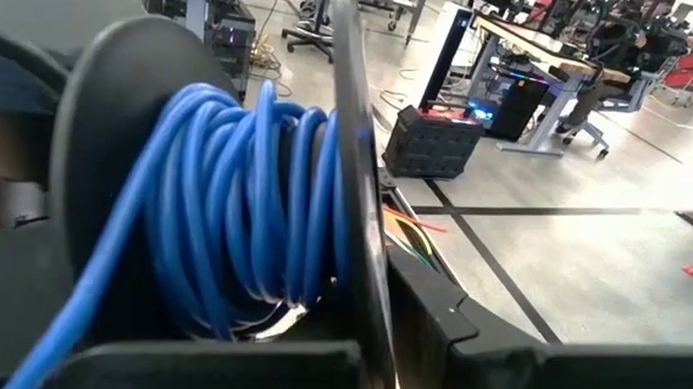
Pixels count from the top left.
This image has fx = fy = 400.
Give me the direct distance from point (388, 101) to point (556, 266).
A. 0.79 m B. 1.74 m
B. 1.74 m

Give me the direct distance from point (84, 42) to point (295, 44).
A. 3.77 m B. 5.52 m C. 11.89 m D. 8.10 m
A. 3.77 m

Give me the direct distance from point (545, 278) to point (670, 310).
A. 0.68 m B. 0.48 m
A. 0.68 m

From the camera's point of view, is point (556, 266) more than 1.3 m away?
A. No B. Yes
B. Yes

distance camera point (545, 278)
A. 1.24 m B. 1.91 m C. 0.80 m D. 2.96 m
B. 1.91 m

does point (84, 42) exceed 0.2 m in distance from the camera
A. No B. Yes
A. No

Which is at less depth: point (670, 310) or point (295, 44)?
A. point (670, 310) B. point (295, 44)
A. point (670, 310)

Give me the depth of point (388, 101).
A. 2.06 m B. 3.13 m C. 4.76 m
B. 3.13 m

